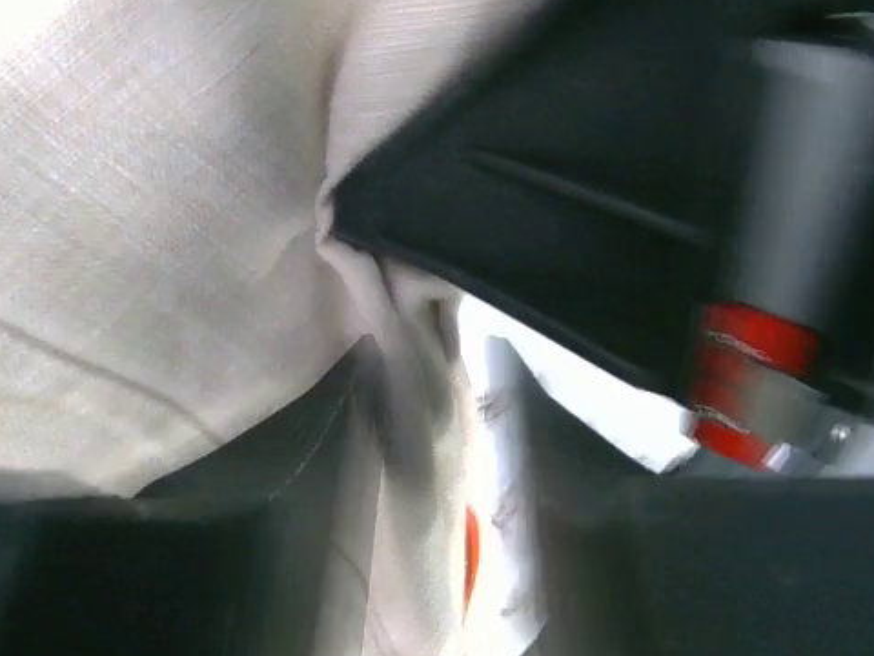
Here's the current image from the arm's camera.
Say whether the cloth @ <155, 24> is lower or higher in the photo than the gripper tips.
higher
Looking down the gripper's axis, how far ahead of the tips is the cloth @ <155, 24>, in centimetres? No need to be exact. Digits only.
3
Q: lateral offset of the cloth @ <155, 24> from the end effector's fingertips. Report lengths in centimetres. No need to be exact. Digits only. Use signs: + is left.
+5
